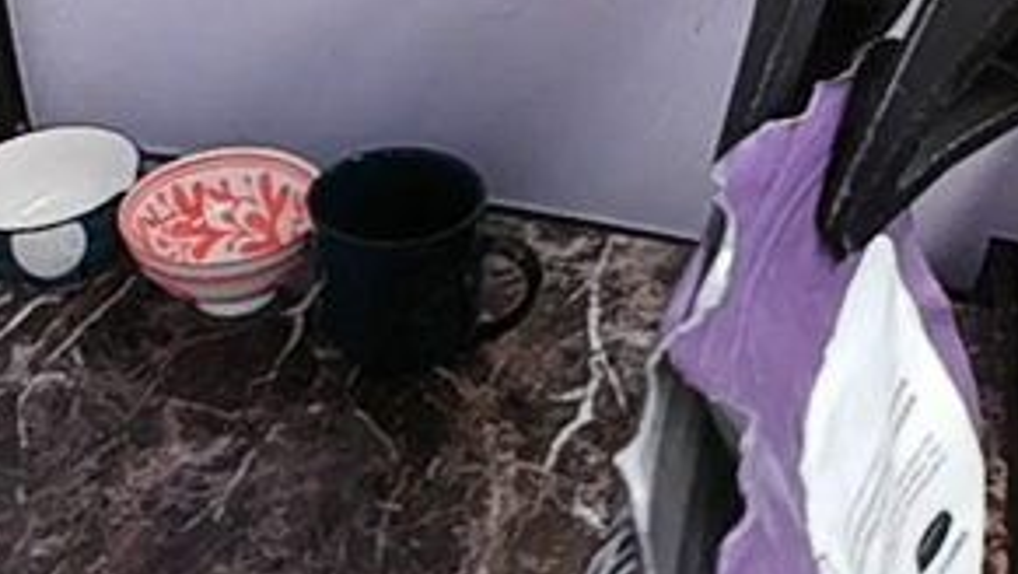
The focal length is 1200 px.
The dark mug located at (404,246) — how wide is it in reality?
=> roughly 0.089 meters
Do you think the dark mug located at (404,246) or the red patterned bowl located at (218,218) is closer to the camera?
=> the dark mug
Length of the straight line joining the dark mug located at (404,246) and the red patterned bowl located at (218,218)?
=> roughly 0.169 meters
